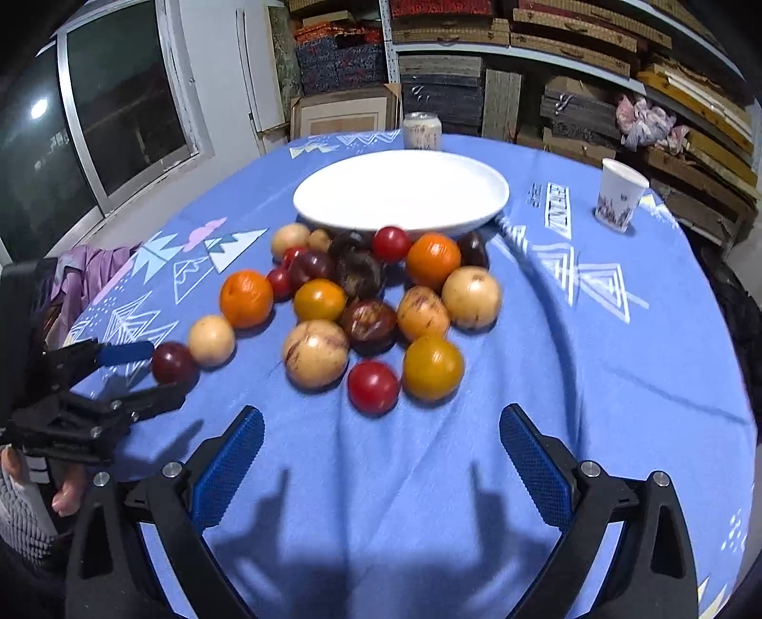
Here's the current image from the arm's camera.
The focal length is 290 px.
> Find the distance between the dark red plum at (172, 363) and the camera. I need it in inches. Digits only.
6.9
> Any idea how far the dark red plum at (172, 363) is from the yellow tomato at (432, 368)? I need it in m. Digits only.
0.185
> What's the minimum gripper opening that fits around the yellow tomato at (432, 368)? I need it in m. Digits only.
0.036
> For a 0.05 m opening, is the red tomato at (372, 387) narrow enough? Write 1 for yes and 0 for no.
1
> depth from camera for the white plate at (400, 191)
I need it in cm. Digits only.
35.6
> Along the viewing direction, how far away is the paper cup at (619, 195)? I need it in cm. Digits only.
24.8
